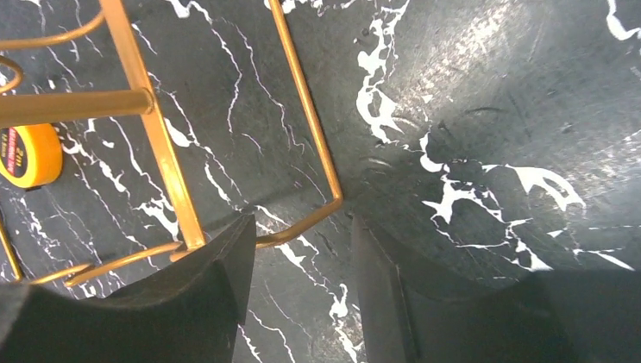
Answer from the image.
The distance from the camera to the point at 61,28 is 25 centimeters.
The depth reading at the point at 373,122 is 17 centimeters.
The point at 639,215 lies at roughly 14 centimeters from the camera.
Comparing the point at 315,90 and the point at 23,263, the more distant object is the point at 23,263.
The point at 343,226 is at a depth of 19 centimeters.
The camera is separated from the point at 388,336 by 9 centimeters.
